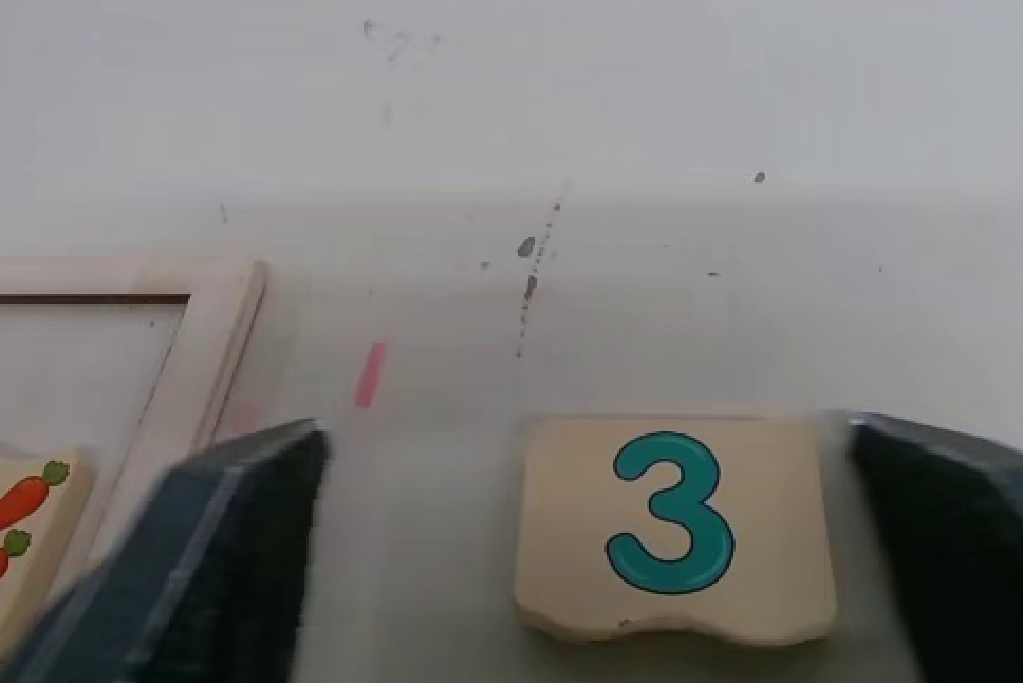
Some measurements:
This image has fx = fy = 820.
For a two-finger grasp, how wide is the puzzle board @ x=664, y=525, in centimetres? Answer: 3.6
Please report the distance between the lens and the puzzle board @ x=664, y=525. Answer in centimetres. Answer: 9.8
